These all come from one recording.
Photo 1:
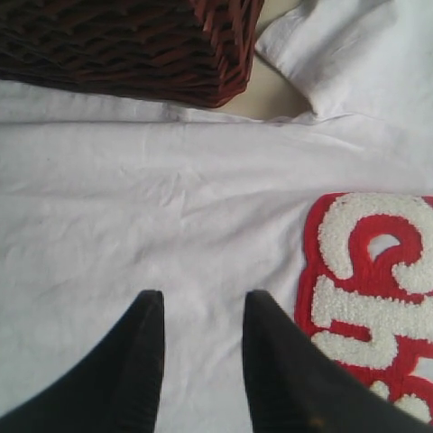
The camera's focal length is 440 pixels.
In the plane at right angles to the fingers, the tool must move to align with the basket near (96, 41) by 6 centimeters to the left and 7 centimeters up.
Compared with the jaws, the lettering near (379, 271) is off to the right.
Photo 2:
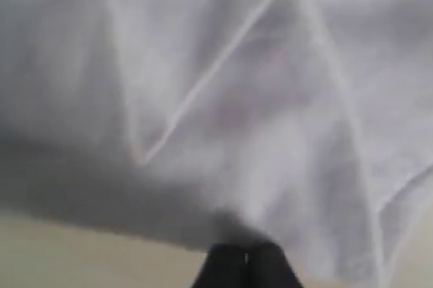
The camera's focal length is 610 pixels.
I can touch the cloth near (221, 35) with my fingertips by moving 0 centimeters to the left, 5 centimeters up and 2 centimeters forward.
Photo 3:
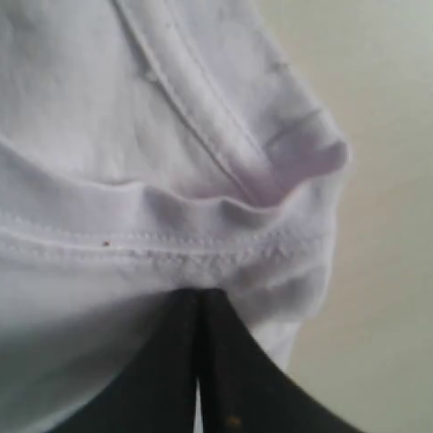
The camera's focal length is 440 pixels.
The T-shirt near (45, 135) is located 6 centimeters from the end effector's fingertips.
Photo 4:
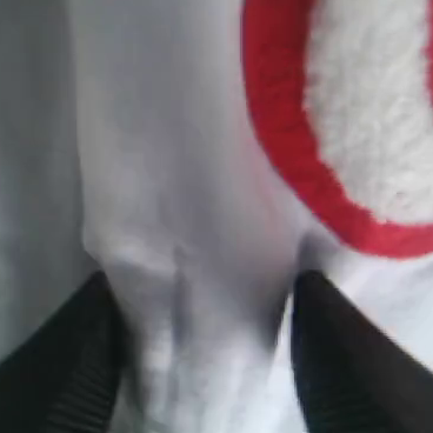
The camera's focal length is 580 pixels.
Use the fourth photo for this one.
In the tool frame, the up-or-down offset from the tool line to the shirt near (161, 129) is 4 centimeters up.
